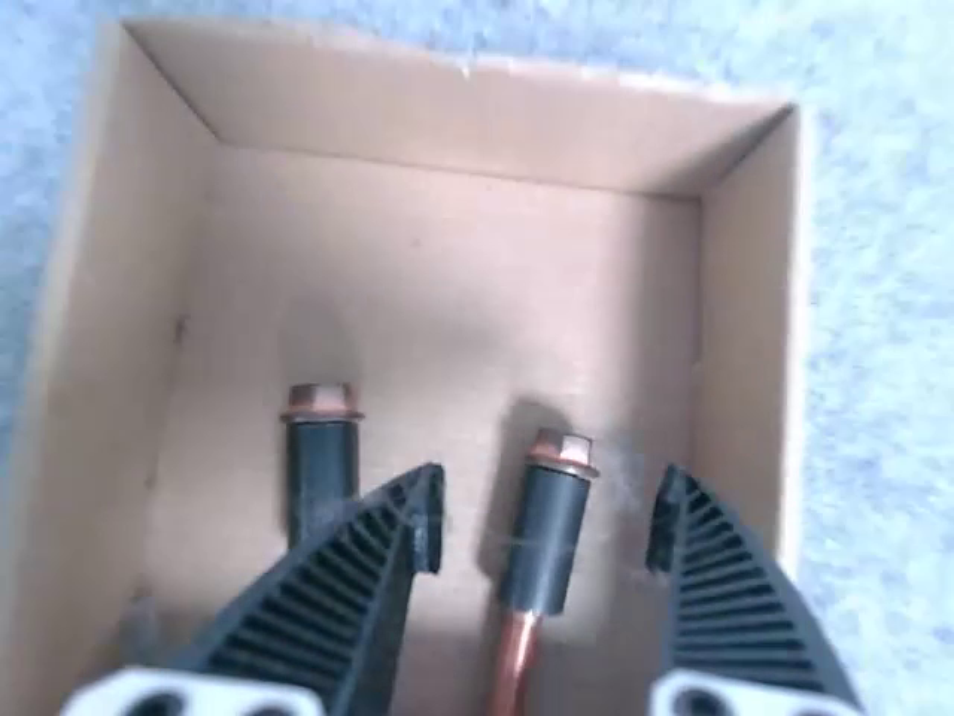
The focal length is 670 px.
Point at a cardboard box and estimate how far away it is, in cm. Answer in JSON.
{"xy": [447, 112], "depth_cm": 16.6}
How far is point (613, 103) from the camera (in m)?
0.156
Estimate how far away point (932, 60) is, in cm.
21.6
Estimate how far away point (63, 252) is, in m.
0.136
